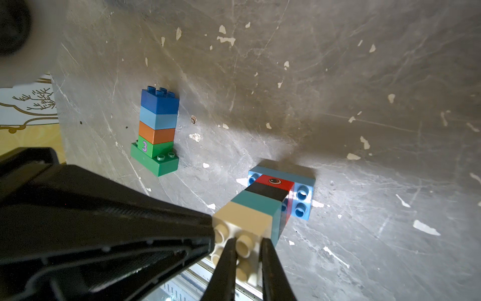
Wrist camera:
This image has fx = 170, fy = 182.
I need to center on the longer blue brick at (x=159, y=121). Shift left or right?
Left.
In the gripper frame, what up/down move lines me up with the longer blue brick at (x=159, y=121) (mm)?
Up 27 mm.
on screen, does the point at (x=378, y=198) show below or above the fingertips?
Above.
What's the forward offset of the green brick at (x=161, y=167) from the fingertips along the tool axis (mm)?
Approximately 121 mm.
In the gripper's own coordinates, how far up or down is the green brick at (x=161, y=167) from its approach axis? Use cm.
Down 2.6 cm.
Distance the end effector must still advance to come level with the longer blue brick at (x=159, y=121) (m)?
Approximately 0.131 m.
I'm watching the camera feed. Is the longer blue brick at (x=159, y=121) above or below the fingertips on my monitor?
Above.
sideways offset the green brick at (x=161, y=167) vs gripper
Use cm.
Left 11.0 cm.
